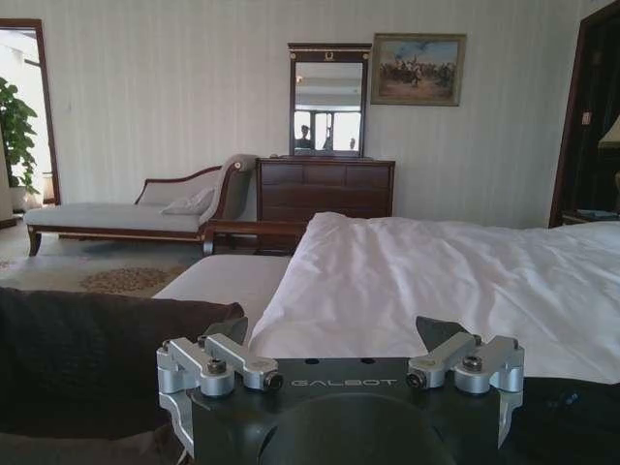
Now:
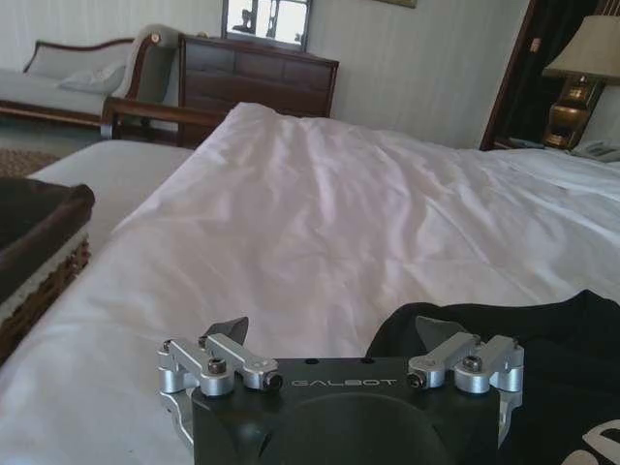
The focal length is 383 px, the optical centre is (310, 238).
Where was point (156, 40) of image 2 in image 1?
[238, 166]
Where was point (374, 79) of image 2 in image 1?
[430, 171]
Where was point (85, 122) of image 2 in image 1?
[184, 239]
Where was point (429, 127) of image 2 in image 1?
[492, 207]
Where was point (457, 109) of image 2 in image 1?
[518, 187]
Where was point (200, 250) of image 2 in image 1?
[323, 344]
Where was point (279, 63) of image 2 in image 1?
[341, 170]
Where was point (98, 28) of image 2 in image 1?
[191, 162]
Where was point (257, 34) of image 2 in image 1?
[317, 145]
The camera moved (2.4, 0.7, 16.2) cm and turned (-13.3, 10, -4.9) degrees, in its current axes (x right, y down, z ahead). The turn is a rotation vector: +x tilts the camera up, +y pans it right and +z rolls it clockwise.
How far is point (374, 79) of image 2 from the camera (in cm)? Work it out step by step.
In image 1: (430, 171)
Lens distortion: small
Corrected for the turn = (430, 171) rotated by (13.3, -10, 4.9) degrees = (374, 87)
Parallax in y = 87 - 79 = 8 px, too small to triangulate
Depth: about 324.6 cm
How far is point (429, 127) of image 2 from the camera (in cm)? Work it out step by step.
In image 1: (492, 207)
Lens distortion: small
Corrected for the turn = (492, 207) rotated by (13.3, -10, 4.9) degrees = (427, 132)
Parallax in y = 132 - 127 = 5 px, too small to triangulate
Depth: about 345.7 cm
